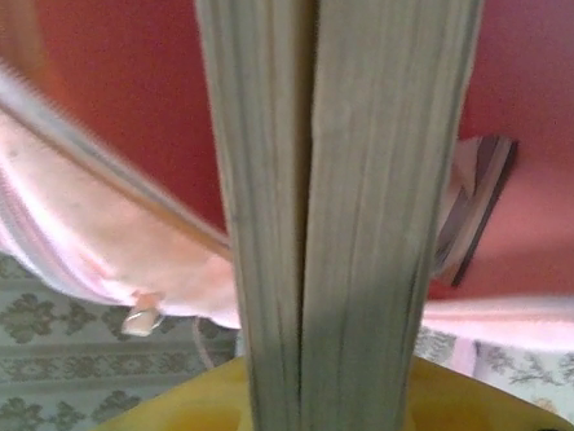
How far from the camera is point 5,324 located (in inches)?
28.65

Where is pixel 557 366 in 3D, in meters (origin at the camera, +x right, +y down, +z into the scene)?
(0.167, 0.093, 0.306)

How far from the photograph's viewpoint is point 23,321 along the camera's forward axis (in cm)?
73.8

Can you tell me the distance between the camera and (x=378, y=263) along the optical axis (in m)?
0.050

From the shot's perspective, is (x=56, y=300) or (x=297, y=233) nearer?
(x=297, y=233)

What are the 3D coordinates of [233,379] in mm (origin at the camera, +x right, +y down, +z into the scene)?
(-8, 25, 79)

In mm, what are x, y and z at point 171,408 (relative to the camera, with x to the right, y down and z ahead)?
(-16, 27, 73)

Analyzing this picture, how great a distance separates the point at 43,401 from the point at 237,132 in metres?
0.823

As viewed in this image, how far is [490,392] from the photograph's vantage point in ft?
0.235

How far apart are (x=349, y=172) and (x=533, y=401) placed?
0.336 m

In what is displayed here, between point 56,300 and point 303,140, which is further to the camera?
point 56,300

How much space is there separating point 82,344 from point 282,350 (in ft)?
2.604

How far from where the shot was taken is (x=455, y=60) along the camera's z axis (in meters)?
0.043

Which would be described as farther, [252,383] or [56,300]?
[56,300]

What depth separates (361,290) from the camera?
0.051 m

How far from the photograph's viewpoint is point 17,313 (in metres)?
0.734

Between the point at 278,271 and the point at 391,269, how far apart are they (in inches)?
0.44

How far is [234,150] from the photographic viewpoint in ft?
0.156

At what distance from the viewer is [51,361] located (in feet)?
2.467

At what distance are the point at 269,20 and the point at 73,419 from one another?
84.1cm
